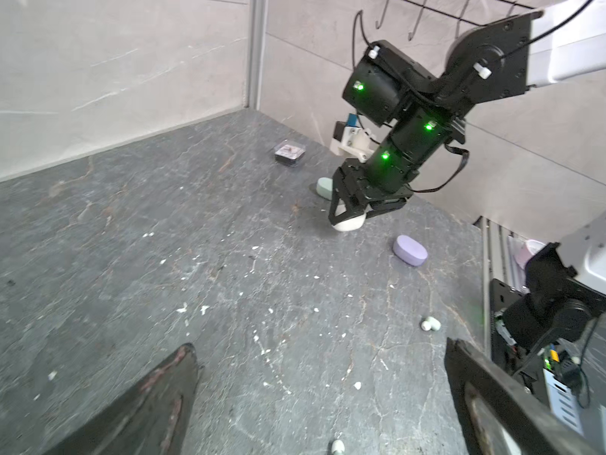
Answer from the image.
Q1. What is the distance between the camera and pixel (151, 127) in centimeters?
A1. 58.5 centimeters

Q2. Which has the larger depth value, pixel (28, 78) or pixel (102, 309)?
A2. Pixel (28, 78)

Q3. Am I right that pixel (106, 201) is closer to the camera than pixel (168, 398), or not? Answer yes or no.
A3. No

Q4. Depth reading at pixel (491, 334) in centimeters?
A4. 38.0 centimeters

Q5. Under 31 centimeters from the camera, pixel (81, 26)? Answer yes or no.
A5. No

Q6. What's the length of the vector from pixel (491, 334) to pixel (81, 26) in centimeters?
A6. 78.0 centimeters

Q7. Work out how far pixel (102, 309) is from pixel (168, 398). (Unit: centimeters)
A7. 29.7 centimeters

